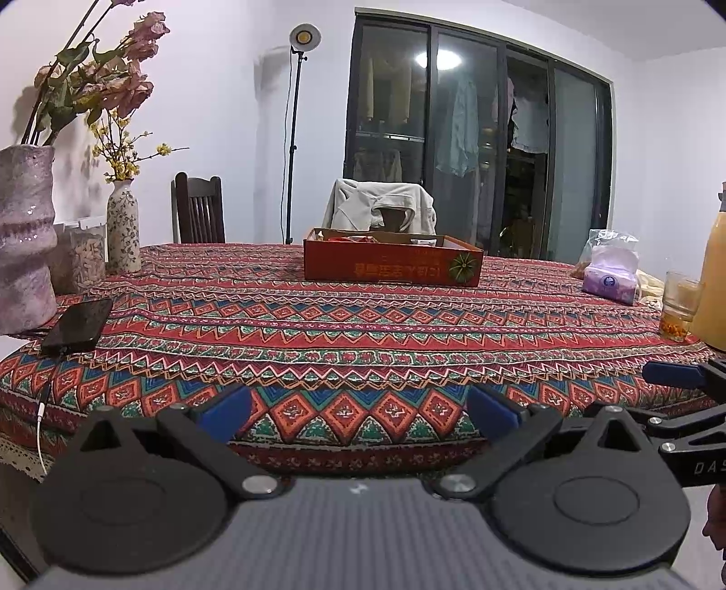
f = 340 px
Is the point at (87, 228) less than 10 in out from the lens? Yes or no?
no
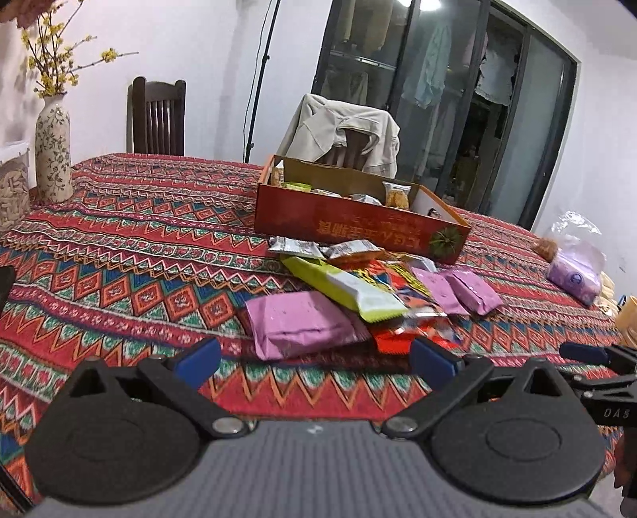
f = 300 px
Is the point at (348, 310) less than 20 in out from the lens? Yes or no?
yes
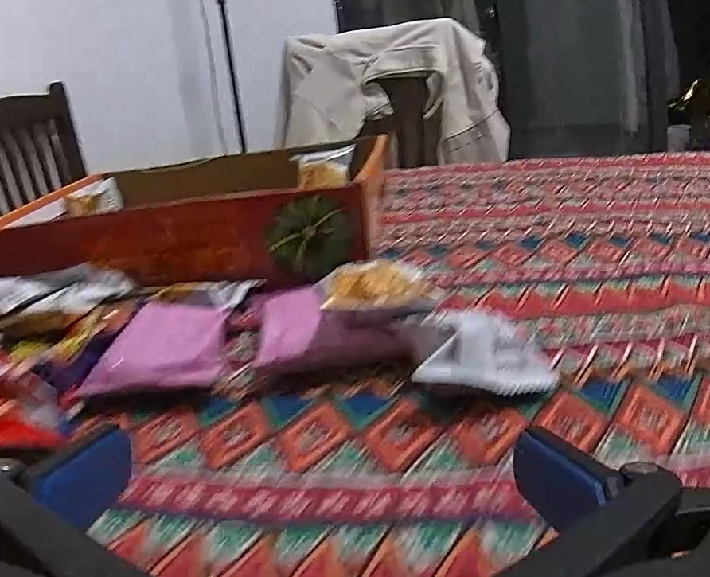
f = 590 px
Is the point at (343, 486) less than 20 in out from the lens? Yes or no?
yes
